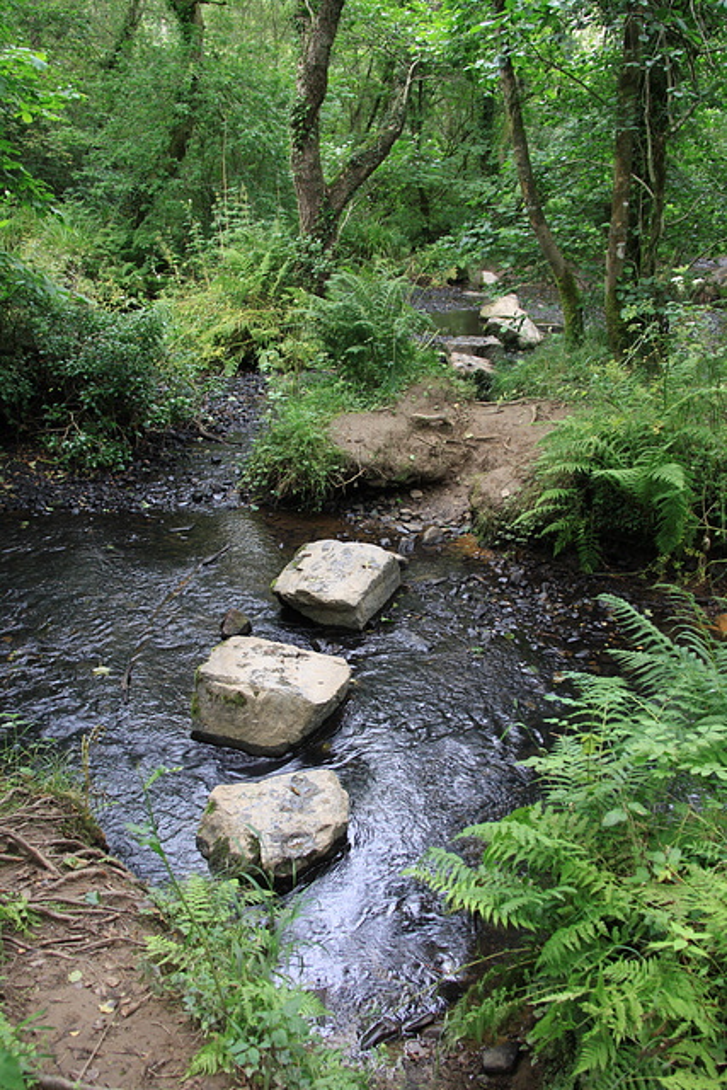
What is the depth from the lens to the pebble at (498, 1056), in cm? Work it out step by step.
Opposite edges: (481, 1057), (518, 1057)
Real size parallel to the image plane ≈ 12.8 cm
Apparent size = 518 − 481 = 37 px
Focal length ≈ 670 px
Depth = focal length × real size / apparent size = 670 × 12.8 / 37 = 231.8 cm
